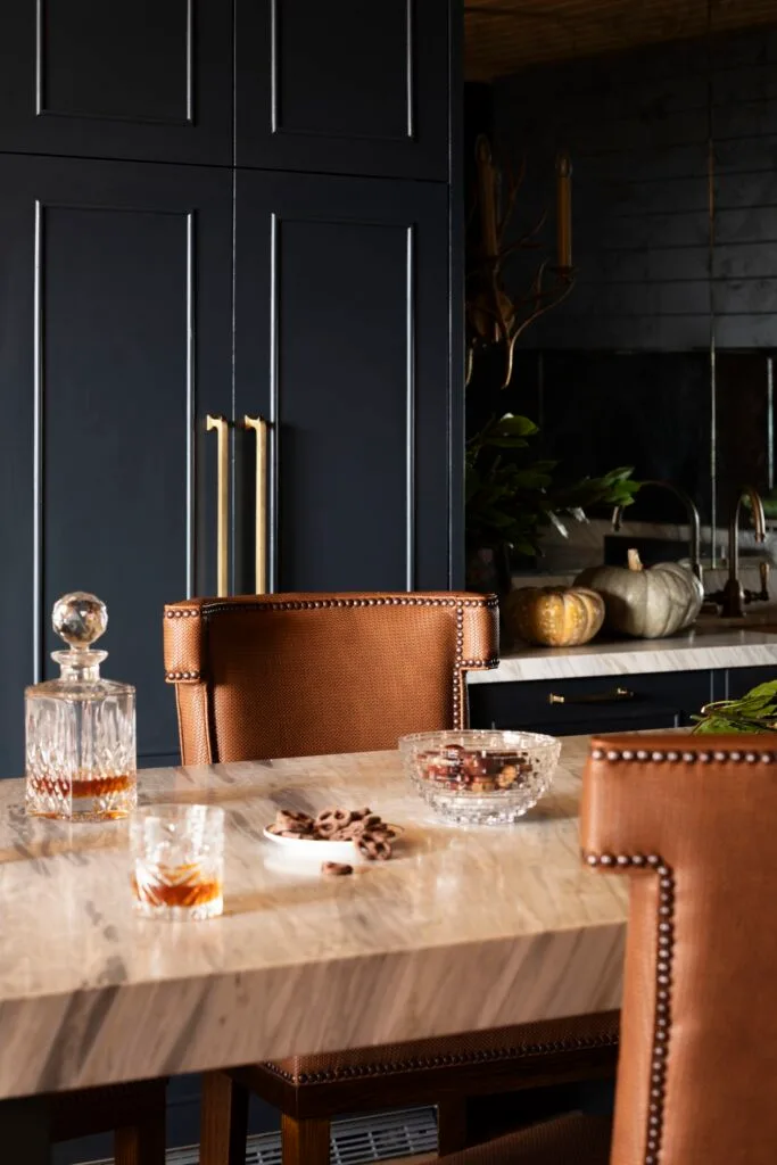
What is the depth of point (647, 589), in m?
5.16
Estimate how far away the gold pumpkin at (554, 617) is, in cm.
498.9
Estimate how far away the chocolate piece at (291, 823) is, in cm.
299.7
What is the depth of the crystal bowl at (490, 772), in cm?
308.5
